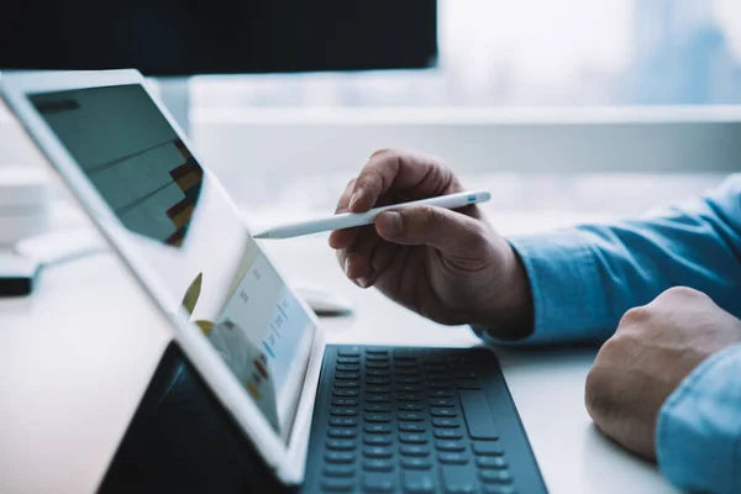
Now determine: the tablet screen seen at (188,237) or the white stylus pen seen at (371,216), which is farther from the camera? Ranking the tablet screen seen at (188,237) and the white stylus pen seen at (371,216) by depth, the farther comes out as the white stylus pen.
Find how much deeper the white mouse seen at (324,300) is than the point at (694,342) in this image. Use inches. The depth of the white mouse seen at (324,300) exceeds that of the point at (694,342) by 8.5 inches.
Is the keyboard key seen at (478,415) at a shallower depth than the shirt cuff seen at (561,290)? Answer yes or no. yes
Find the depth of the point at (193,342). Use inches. In camera coordinates, the point at (193,342) has a depth of 20.4 inches.
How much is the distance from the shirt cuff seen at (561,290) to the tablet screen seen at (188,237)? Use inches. From the shirt cuff seen at (561,290) to the tablet screen seen at (188,237) it is 11.4 inches.
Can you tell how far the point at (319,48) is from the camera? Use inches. The distance from the camera to the point at (319,48) is 33.2 inches.
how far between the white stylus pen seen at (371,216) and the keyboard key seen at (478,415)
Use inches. A string stretched from the white stylus pen seen at (371,216) to the keyboard key seen at (478,415) would measure 7.0 inches.
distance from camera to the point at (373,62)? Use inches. Looking through the camera, the point at (373,62) is about 33.3 inches away.
